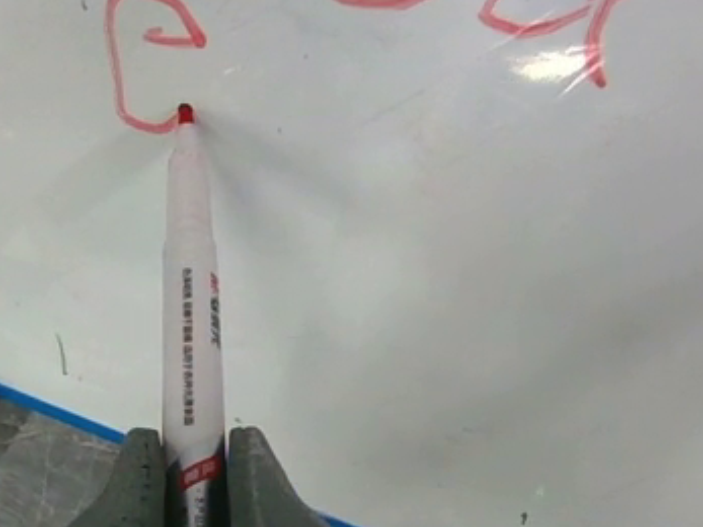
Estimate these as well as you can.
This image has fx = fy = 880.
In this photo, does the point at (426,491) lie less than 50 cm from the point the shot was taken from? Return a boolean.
true

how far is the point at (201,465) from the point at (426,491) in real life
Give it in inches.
~5.7 in

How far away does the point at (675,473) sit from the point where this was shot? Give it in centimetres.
Somewhere near 22.7 cm.

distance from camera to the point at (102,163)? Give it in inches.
The depth is 7.6 in.

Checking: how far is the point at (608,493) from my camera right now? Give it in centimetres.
Approximately 23.6 cm.

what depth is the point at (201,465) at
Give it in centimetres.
The depth is 11.9 cm.

